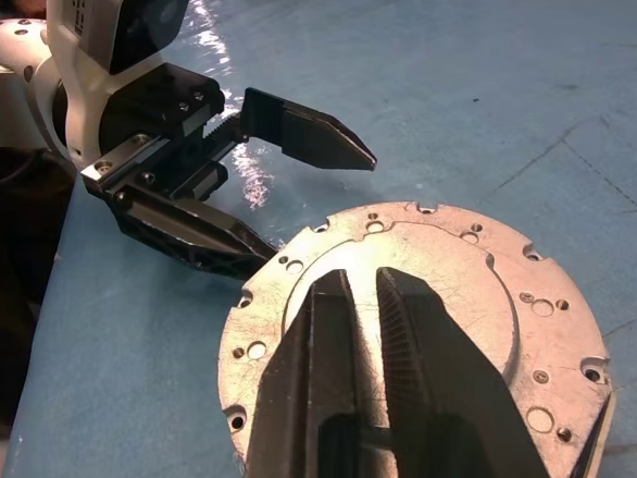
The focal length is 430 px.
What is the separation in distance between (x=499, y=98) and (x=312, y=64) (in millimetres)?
168

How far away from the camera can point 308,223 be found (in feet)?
0.699

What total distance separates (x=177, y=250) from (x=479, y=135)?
169mm

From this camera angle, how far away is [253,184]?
249 millimetres

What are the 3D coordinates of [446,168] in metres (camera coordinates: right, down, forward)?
(0.066, -0.036, 0.220)

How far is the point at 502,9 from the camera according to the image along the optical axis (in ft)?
1.155

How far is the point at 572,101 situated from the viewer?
0.236 metres

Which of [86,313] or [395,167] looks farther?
[395,167]

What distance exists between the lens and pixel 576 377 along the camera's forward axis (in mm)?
88

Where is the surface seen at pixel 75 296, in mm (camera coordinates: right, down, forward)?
(-122, 29, 213)

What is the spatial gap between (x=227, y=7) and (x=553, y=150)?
514 millimetres

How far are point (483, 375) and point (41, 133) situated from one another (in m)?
0.234

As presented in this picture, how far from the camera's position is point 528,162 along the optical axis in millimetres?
208

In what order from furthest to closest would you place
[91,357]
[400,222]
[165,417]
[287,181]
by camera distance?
[287,181] → [91,357] → [165,417] → [400,222]

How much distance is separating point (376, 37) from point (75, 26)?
10.92 inches

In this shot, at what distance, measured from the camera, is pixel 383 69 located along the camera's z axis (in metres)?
0.323

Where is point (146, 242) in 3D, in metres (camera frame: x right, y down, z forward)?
(-0.068, 0.001, 0.169)

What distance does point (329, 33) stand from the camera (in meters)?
0.408

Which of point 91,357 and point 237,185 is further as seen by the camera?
point 237,185

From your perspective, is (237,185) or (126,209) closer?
(126,209)

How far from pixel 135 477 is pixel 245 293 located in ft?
0.258

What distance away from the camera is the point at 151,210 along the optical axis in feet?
0.525

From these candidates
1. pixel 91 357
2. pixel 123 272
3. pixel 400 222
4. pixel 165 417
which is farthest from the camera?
pixel 123 272
